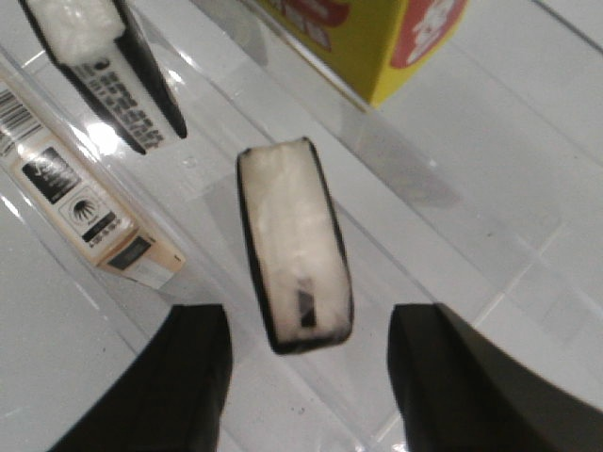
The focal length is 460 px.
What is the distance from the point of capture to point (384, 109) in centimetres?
29.7

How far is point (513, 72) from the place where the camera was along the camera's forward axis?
0.307m

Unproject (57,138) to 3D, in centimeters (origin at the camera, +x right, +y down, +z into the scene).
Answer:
(-10.0, -3.2, 19.4)

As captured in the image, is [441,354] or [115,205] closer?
[441,354]

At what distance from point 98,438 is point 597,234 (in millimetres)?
297

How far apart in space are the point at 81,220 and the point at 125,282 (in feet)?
0.286

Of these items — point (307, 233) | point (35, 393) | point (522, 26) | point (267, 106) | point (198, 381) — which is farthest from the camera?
point (522, 26)

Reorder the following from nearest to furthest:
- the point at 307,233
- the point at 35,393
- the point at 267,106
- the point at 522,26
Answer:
1. the point at 307,233
2. the point at 35,393
3. the point at 267,106
4. the point at 522,26

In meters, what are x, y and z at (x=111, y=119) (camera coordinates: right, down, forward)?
(-0.070, -0.036, 0.176)

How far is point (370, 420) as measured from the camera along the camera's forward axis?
24.8 cm

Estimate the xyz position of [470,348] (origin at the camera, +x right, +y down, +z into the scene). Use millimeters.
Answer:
(33, 25, 89)

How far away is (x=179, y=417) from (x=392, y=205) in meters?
0.222

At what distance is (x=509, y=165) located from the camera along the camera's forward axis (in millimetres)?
290

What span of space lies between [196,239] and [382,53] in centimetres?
17.9

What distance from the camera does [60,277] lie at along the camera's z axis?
0.868 feet

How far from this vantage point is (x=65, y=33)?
0.140 metres

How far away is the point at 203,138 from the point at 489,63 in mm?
193

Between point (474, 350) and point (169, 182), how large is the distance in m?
0.221

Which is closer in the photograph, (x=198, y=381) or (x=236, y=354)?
(x=198, y=381)

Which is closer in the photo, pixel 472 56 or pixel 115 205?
pixel 115 205

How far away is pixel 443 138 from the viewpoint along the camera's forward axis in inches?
11.56

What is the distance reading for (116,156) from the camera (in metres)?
0.275

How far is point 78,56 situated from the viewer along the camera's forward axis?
0.463 ft
